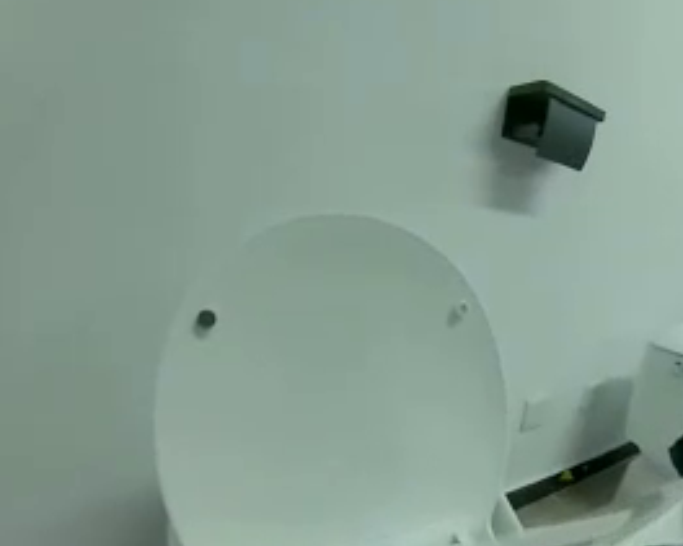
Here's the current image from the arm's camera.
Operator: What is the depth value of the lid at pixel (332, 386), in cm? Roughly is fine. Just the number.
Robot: 40
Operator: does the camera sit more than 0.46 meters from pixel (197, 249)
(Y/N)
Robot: Y
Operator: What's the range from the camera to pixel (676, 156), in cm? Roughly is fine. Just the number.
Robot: 88
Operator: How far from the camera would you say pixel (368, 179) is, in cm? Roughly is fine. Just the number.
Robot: 69
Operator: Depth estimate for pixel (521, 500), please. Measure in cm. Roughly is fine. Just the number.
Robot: 97
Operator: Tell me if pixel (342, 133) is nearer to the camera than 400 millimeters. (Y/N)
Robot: N
